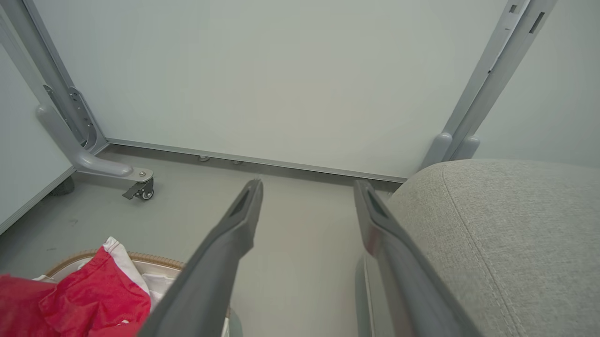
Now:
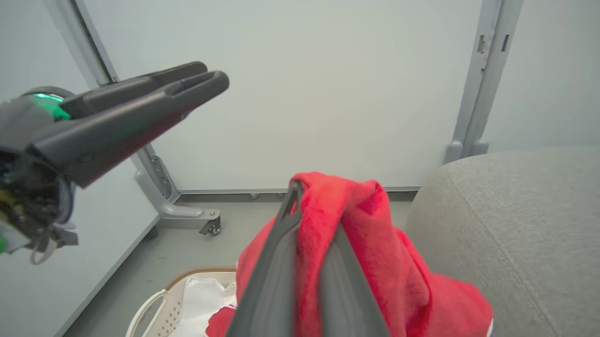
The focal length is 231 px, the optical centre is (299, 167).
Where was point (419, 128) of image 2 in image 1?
[409, 111]
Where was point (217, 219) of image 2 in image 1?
[149, 181]
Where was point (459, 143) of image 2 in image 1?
[449, 136]
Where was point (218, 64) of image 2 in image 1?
out of view
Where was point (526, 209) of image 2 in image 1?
[552, 257]
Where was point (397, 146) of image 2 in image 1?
[379, 128]
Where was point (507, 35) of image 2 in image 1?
[542, 13]
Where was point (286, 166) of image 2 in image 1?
[243, 130]
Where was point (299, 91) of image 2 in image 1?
[270, 32]
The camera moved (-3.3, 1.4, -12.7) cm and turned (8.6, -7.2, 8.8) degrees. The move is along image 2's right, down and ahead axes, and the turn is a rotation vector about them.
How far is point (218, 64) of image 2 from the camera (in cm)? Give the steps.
Same point in image 1: out of view, so can't triangulate
Estimated depth ~ 60.7 cm
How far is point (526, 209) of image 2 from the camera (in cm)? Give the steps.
Same point in image 1: (552, 257)
Lens distortion: too large to triangulate
Estimated depth ~ 26.8 cm
